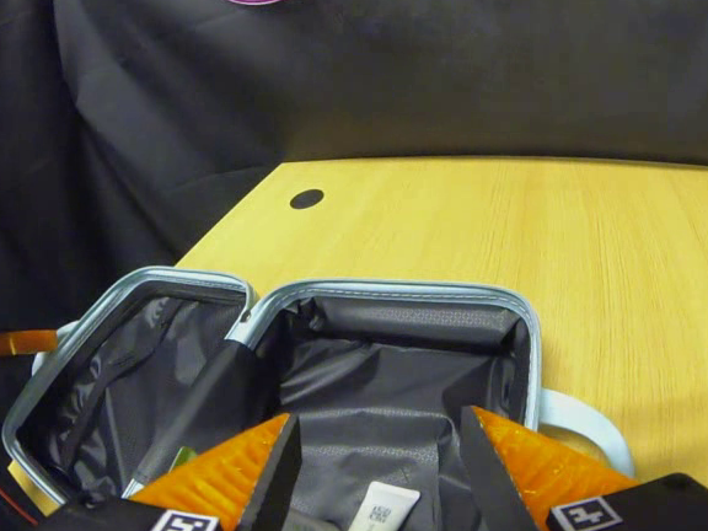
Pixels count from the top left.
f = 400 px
Seen from the camera, which is farther off, the wooden table at pixel column 692, row 314 or the point at column 97, row 148?
Answer:
the point at column 97, row 148
From the point at column 436, row 314, how far is the point at column 354, row 47 in cm?
Answer:
approximately 43.2 cm
Could you tell me how far apart the point at column 701, row 234 and the point at column 97, row 148 really are in cm?
Answer:
approximately 101.5 cm
please estimate depth for the point at column 701, row 234
I need it in cm.
Answer:
approximately 33.2 cm
